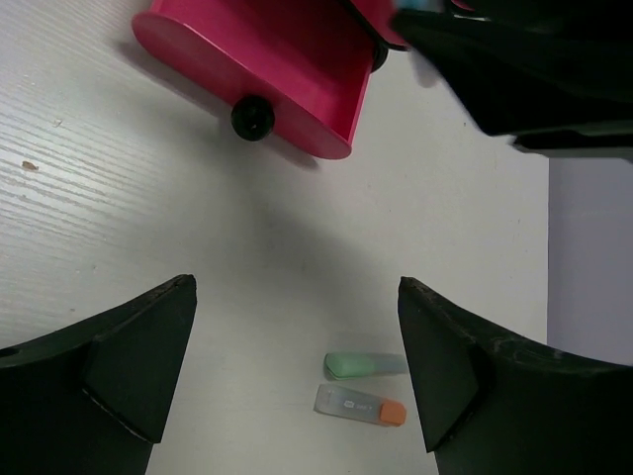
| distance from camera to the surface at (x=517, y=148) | 20.4 cm. |
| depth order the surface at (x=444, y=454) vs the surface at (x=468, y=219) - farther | The surface at (x=468, y=219). |
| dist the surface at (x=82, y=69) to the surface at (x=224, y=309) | 17.1 cm. |
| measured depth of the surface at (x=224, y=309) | 27.4 cm. |
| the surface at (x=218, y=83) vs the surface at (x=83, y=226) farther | The surface at (x=218, y=83). |
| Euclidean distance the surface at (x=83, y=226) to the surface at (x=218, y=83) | 12.7 cm. |
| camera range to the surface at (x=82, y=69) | 22.1 cm. |
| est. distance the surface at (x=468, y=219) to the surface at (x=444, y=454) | 49.0 cm. |
